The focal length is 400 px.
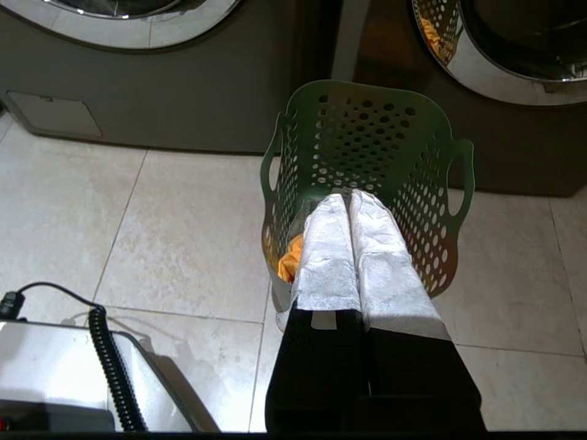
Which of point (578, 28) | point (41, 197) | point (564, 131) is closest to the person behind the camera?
point (578, 28)

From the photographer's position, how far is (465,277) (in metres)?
0.869

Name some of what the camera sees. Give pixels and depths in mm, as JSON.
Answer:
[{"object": "basket", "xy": [362, 128], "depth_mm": 782}]

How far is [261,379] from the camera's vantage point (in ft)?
2.486

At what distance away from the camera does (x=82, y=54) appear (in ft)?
2.494

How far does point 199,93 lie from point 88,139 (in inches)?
13.50

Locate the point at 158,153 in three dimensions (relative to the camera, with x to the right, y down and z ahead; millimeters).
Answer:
(-331, -164, 994)

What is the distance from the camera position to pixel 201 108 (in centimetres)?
86.1

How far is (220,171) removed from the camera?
980 millimetres

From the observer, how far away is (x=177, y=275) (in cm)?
84.7

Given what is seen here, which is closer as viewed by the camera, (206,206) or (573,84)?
(573,84)

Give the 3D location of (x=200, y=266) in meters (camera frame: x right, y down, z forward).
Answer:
(-0.197, 0.099, 0.859)

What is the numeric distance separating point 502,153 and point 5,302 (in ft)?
3.097

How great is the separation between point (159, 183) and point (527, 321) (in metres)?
0.882

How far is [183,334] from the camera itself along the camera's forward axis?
0.789 meters

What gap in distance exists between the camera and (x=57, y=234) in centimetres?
87.9

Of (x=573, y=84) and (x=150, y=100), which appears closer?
(x=573, y=84)

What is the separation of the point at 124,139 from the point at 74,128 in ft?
0.362
